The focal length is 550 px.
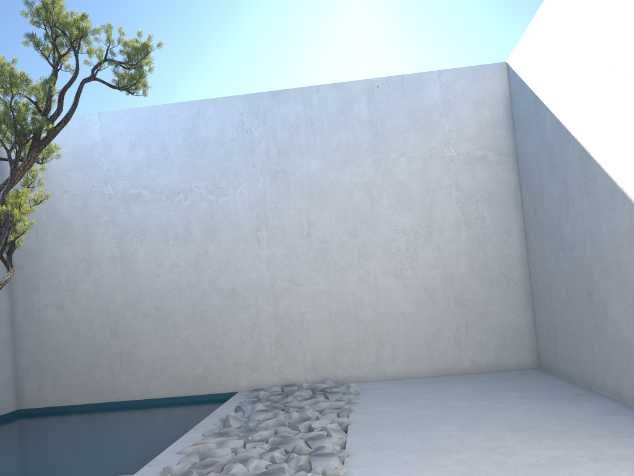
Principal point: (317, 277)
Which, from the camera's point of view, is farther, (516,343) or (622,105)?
(516,343)

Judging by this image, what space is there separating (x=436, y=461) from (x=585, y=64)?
256 cm

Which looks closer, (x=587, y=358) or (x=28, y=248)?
(x=587, y=358)

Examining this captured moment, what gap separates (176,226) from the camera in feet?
16.9

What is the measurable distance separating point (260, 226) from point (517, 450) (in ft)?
10.5

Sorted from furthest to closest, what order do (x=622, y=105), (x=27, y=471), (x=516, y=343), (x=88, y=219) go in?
(x=88, y=219) > (x=516, y=343) > (x=27, y=471) > (x=622, y=105)

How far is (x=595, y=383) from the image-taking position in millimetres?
3662

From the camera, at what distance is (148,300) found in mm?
5146

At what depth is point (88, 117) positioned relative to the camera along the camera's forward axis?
525 centimetres

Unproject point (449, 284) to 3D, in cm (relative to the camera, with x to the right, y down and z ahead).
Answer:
(119, 6, 492)

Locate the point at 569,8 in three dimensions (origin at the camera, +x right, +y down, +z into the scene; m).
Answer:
(1.62, -1.72, 3.50)

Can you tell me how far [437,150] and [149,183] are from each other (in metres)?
2.70

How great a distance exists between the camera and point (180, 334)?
16.8 feet

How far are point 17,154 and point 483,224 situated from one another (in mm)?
3727

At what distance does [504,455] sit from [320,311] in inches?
106

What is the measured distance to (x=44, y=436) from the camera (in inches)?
161

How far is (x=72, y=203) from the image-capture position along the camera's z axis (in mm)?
5236

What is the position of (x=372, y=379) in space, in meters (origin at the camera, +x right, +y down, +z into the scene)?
(0.50, 0.91, 4.95)

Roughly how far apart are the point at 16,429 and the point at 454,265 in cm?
396

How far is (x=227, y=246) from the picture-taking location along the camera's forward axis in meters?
5.10

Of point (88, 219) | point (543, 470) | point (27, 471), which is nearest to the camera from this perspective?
point (543, 470)

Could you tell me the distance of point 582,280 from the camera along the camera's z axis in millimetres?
3712

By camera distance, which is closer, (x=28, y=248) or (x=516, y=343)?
(x=516, y=343)
